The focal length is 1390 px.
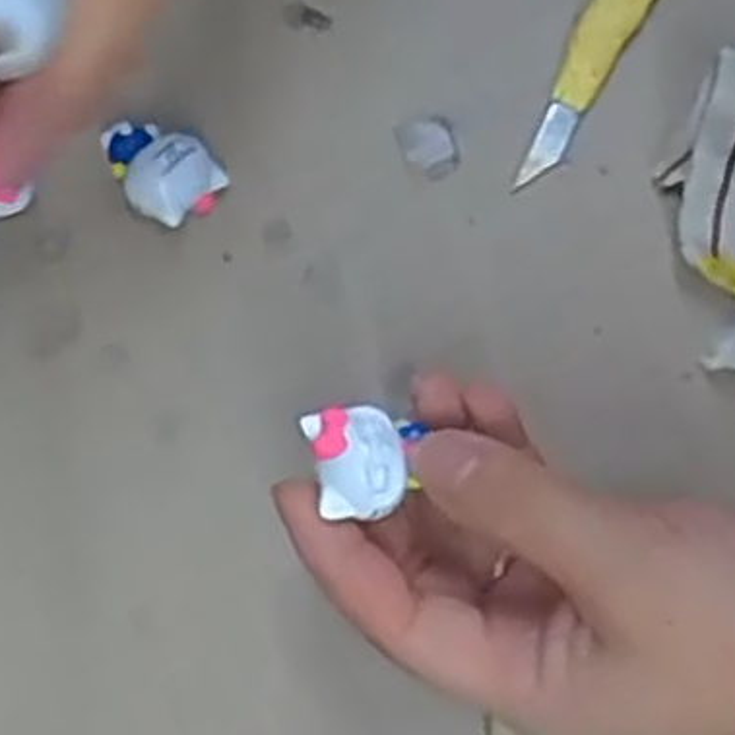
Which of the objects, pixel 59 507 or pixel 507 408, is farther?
pixel 59 507

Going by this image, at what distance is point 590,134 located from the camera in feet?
1.318

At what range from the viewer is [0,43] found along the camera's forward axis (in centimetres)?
26.6

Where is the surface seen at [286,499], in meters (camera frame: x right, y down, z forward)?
(-0.019, 0.030, 0.324)

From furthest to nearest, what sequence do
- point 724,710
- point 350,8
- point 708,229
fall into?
point 350,8, point 708,229, point 724,710

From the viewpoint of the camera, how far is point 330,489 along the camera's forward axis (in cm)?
32.0

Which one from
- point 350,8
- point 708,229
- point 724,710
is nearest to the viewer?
point 724,710

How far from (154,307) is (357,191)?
6.8 cm

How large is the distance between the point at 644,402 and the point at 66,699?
0.582 feet

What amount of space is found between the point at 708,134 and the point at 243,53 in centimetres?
13.8

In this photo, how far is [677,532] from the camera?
0.305 meters

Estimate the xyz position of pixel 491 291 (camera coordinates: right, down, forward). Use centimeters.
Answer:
(3.5, -2.1, 39.2)

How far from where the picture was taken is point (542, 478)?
0.315m

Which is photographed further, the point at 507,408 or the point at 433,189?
the point at 433,189

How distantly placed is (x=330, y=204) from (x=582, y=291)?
0.077 meters

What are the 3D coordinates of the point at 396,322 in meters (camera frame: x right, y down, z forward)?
(0.008, -0.013, 0.393)

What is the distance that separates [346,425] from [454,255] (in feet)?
0.297

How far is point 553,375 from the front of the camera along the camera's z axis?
39.0 centimetres

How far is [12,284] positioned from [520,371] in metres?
0.147

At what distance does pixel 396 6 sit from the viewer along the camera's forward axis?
415 mm

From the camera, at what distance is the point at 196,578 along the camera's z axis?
1.271 feet

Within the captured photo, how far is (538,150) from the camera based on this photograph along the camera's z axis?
1.307 ft

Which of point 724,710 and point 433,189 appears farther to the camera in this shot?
point 433,189
